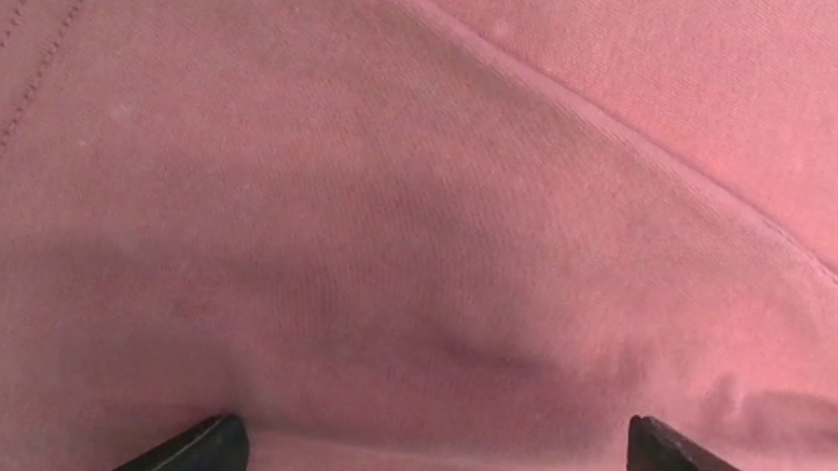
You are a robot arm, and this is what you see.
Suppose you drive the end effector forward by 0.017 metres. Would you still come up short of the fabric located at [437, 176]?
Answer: Yes
